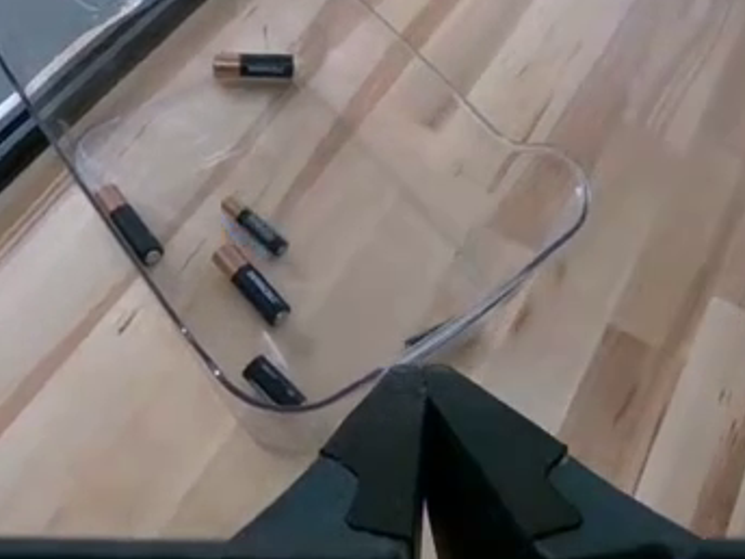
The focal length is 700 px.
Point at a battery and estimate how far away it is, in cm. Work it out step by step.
Pixel: (260, 293)
Edge pixels: (219, 248), (283, 319)
Span in pixels = √((283 − 219)² + (319 − 248)²) = 96 px
Actual span ≈ 5.1 cm
Depth = focal length × actual span / span in pixels = 700 × 5.1 / 96 = 37.2 cm
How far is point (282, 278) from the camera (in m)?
0.374
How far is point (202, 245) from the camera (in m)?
0.381
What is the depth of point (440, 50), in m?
0.463
